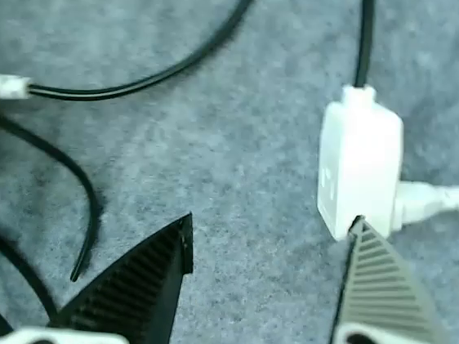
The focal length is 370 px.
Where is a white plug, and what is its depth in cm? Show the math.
Position in the image: (363, 133)
Endpoints: (357, 215), (364, 87)
Span in pixels = √((364 − 357)² + (215 − 87)²) = 128 px
True span ≈ 4.4 cm
Distance = focal length × true span ÷ span in pixels = 370 × 4.4 ÷ 128 = 12.7 cm
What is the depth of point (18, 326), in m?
0.20
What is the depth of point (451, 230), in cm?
16.6
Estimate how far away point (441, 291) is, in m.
0.18
